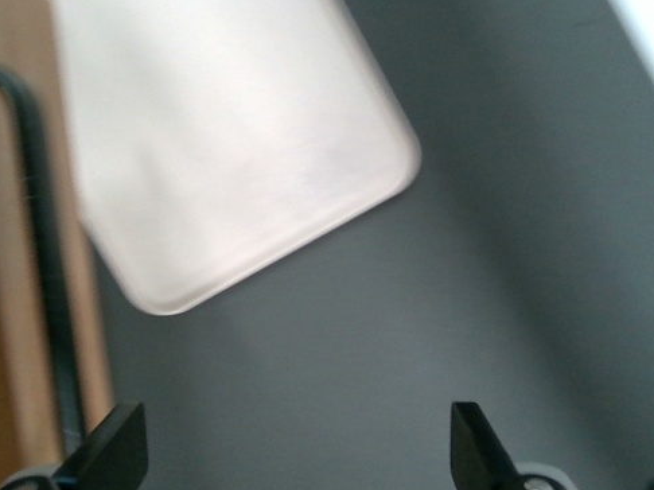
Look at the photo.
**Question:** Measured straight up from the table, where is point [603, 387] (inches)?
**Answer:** 0.0 in

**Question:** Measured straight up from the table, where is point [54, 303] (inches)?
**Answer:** 9.6 in

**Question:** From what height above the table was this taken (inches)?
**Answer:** 17.7 in

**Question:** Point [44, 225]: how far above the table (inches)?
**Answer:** 9.8 in

